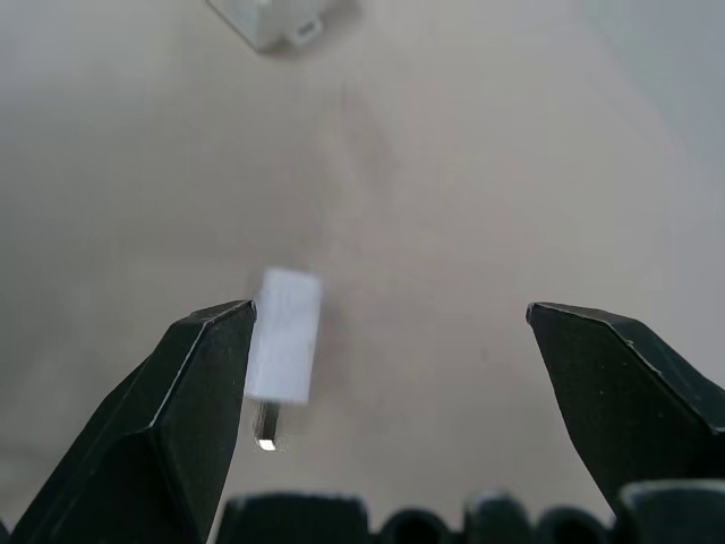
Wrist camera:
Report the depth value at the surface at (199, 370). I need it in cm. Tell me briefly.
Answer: 7.1 cm or so.
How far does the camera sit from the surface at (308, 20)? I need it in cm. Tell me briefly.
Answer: About 22.2 cm.
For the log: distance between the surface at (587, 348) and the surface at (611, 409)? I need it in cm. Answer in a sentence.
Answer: I get 1.1 cm.
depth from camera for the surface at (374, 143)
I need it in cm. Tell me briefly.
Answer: About 22.2 cm from the camera.
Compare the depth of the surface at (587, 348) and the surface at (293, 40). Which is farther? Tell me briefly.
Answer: The surface at (293, 40).
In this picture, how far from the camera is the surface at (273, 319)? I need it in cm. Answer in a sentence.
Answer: That's 15.7 cm.
